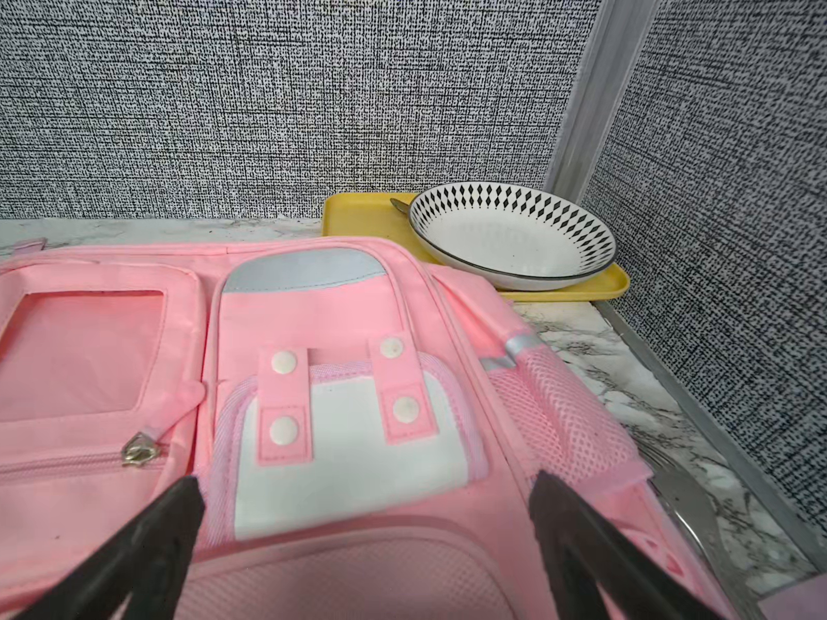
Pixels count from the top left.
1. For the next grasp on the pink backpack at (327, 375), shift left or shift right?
My answer: left.
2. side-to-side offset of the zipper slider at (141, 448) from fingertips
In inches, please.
Something like 3.7 in left.
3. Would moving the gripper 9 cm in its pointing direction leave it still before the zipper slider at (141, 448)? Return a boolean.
false
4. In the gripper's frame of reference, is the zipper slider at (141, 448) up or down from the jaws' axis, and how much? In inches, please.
The gripper should go 1.0 in down.
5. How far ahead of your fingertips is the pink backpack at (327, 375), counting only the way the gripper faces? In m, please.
0.077 m.
